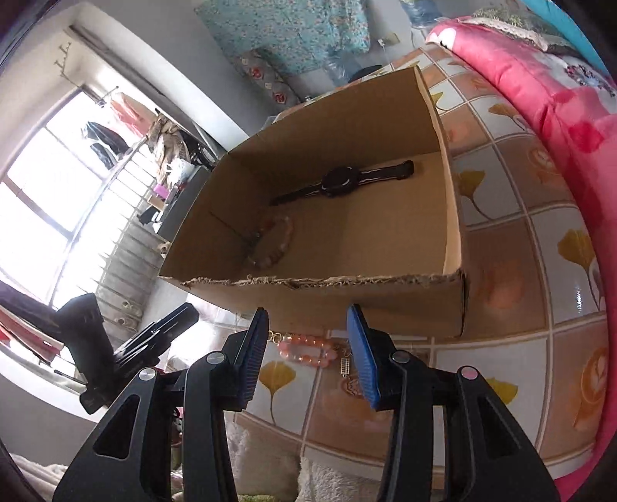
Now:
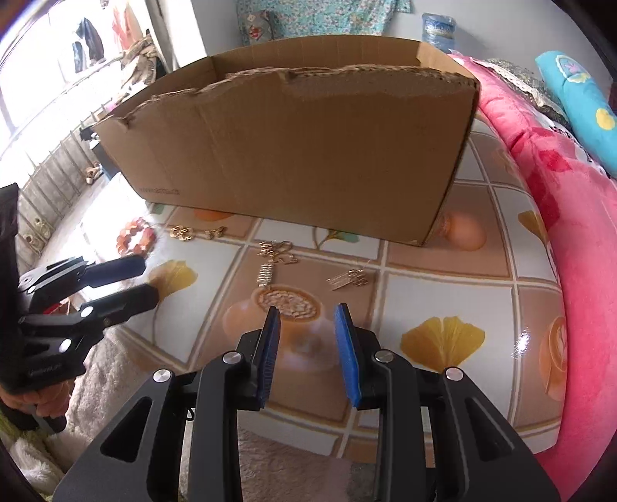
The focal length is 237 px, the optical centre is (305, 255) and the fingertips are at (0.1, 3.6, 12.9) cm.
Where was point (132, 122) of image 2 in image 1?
[192, 286]
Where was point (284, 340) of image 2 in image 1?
[365, 413]
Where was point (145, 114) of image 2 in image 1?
[201, 285]
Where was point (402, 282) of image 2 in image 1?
[447, 355]
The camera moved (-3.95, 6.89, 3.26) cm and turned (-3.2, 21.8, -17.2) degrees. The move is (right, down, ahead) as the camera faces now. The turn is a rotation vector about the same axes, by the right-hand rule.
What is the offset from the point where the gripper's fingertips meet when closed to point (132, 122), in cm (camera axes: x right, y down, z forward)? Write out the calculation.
Match in image 1: (192, 286)
Lens distortion: too large to triangulate
Depth by eye ≈ 12.2 cm
Right of the camera ≈ -13.1 cm
Down from the camera ≈ -10.0 cm
From the fingertips = (right, down, depth) - fingertips = (-13.1, -10.0, 12.2) - (0.1, 3.6, 12.9) = (-13.2, -13.6, -0.7) cm
Would the fingertips close on that exact spot? no
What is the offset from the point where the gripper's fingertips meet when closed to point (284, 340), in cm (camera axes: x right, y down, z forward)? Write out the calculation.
Match in image 1: (365, 413)
Lens distortion: noticeable, but triangulation still works here
Without the rotation = (365, 413) rotated by (3.2, -21.8, 17.2) degrees = (228, 394)
Parallax in x = 228 - 284 = -56 px
Pixels from centre = 228 - 305 = -77 px
Depth = (focal length · move right - pixels from centre · move ahead) / parallax = (237 · (-3.95) - (-77) · 3.26) / (-56) = (-936.15 - (-251.02)) / (-56) = -685.13 / (-56) = 12.2 cm
Right of the camera ≈ -1.2 cm
Down from the camera ≈ 4.6 cm
From the fingertips = (right, down, depth) - fingertips = (-1.2, 4.6, 12.2) - (0.1, 3.6, 12.9) = (-1.3, 1.0, -0.7) cm
Would the fingertips close on that exact spot? yes
